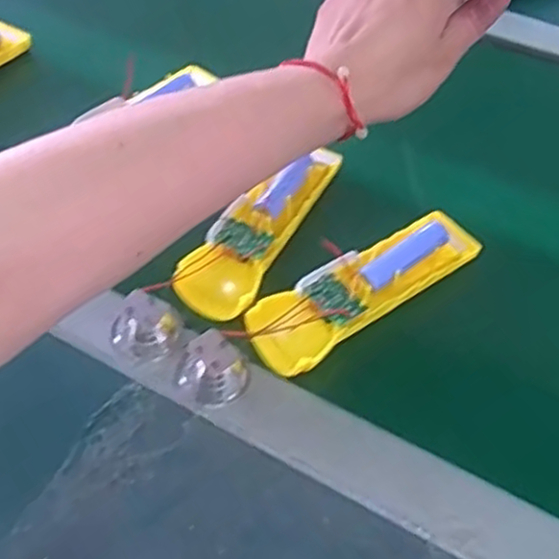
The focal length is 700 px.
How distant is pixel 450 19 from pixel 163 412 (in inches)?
10.43

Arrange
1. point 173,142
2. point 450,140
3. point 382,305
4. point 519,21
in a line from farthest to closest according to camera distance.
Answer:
point 519,21, point 450,140, point 382,305, point 173,142

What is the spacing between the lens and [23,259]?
0.248 m

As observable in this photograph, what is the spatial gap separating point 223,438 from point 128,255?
157mm

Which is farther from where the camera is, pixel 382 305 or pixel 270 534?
pixel 382 305

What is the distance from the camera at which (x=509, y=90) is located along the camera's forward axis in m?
0.551

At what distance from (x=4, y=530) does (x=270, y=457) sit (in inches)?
5.66

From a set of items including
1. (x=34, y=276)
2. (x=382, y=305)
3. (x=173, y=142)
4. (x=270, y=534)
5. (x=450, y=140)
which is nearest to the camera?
(x=34, y=276)

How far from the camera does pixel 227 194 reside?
312 mm

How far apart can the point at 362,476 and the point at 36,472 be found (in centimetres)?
17.7

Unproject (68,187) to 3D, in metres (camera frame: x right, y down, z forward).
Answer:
(-0.077, -0.033, 0.252)

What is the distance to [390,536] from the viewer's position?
371 millimetres

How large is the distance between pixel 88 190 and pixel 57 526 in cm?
20.3

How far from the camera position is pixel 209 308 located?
440mm

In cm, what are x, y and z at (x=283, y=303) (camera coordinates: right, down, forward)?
(0.2, 1.4, 43.0)

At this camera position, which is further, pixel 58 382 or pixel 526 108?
pixel 526 108

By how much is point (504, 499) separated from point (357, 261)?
16.0cm

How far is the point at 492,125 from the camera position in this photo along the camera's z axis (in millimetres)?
542

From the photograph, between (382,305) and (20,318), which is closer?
(20,318)

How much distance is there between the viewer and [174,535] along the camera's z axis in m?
0.370

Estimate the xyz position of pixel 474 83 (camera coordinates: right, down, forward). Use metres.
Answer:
(0.153, -0.154, 0.549)

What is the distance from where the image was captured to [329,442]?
15.65 inches

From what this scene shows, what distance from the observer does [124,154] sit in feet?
0.880
